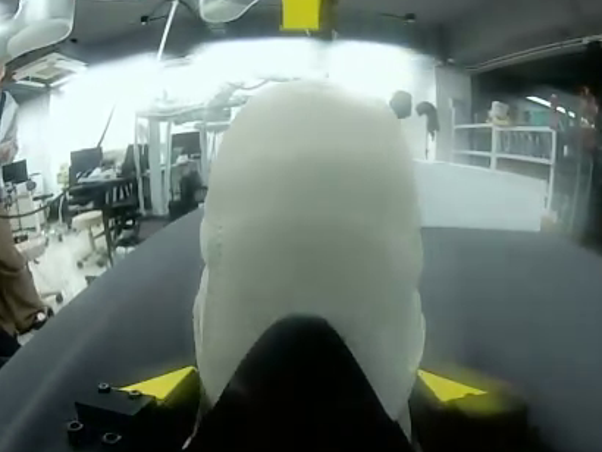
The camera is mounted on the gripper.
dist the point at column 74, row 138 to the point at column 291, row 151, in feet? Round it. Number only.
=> 19
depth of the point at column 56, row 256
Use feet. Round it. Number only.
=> 9
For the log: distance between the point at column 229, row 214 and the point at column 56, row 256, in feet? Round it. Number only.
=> 12
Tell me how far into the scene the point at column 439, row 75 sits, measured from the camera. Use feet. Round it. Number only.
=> 15
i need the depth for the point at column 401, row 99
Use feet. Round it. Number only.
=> 15
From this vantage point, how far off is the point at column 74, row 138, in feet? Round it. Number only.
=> 13
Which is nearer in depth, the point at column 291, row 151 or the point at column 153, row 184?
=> point at column 291, row 151
